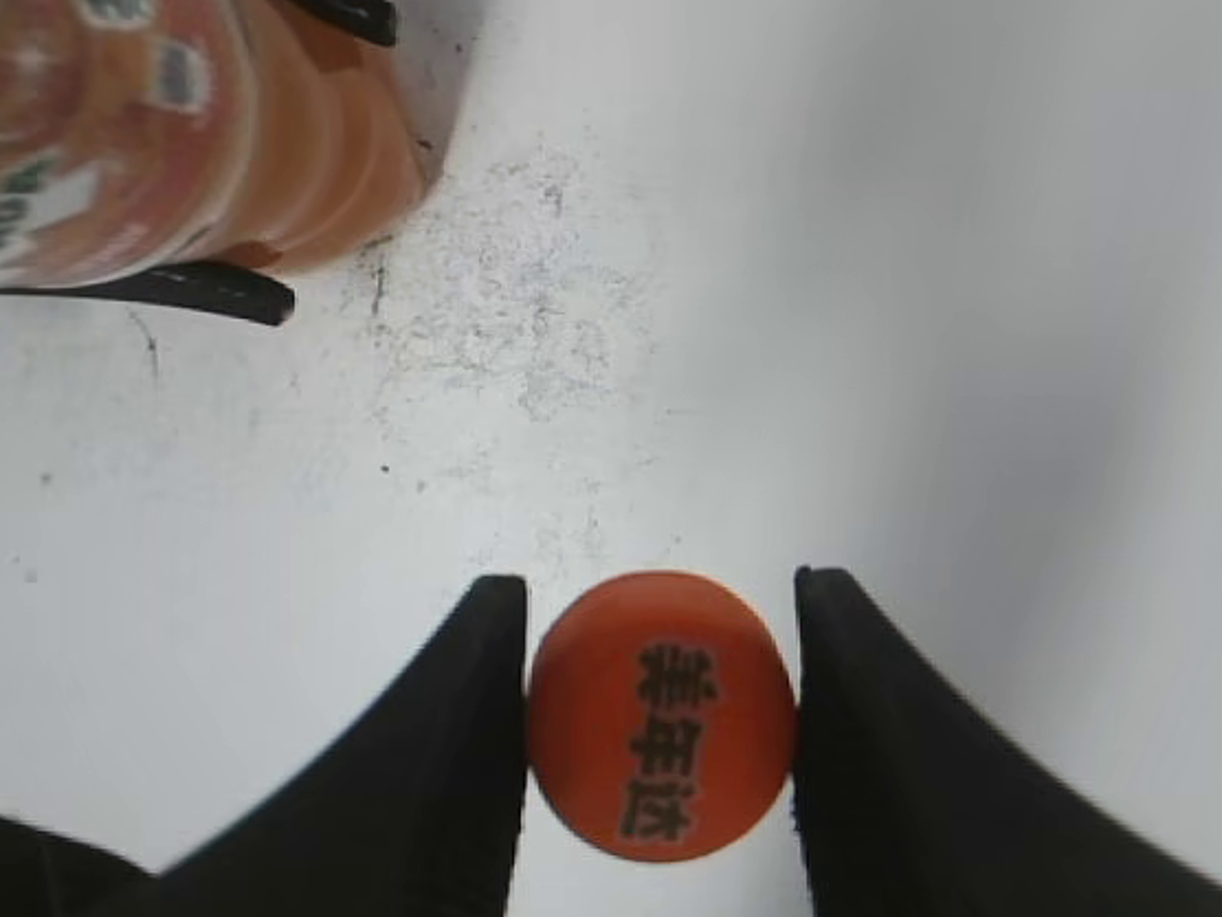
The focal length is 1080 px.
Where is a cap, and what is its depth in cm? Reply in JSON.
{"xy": [660, 713], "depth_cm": 11.0}
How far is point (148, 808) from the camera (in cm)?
29.1
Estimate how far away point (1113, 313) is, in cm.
25.7
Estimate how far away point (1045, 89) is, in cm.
25.1
